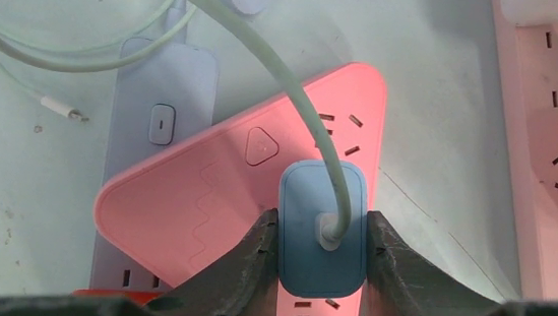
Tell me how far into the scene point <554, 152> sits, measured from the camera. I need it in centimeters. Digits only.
19.1
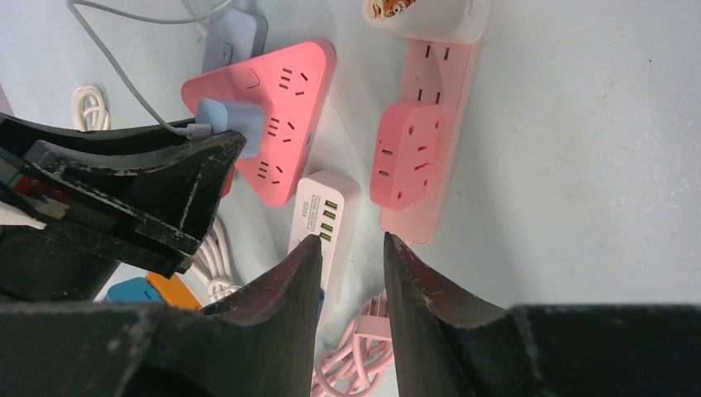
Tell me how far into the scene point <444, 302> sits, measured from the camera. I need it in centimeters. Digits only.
7.8
